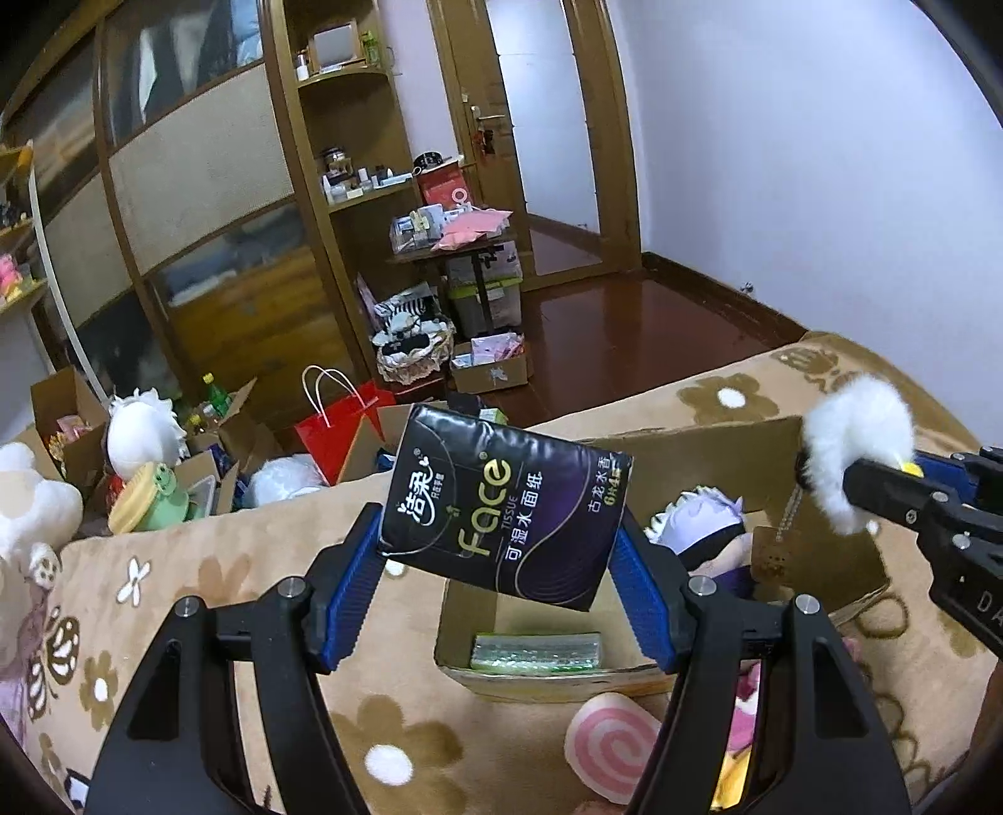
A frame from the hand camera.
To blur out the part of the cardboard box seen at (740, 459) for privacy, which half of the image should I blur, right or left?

Right

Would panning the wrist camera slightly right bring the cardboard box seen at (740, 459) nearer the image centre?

Yes

